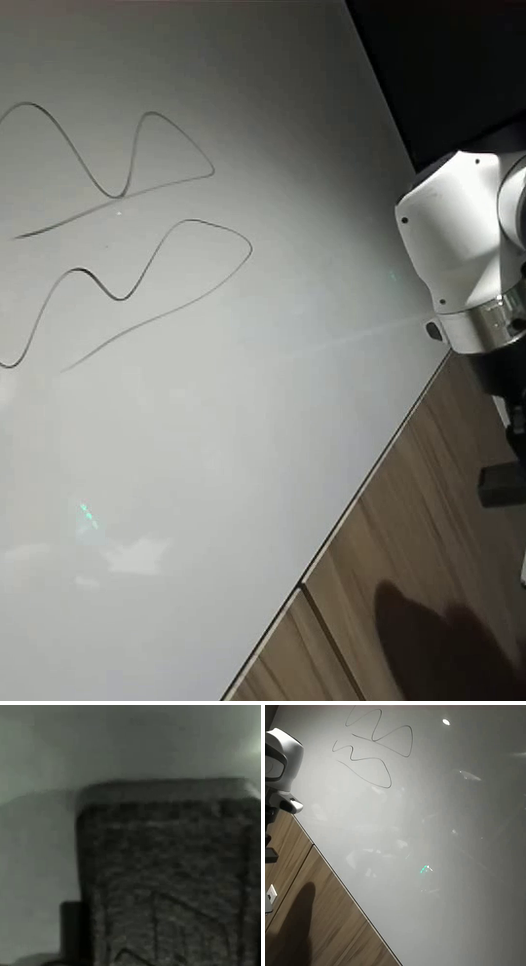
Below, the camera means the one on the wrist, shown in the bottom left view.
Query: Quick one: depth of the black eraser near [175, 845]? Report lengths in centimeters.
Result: 15.5 cm.
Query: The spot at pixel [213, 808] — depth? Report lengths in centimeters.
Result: 15.5 cm.
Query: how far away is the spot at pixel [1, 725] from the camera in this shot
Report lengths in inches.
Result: 7.5 in.
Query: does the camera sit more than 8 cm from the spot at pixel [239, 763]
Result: Yes.
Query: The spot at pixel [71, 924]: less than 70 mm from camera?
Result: No.
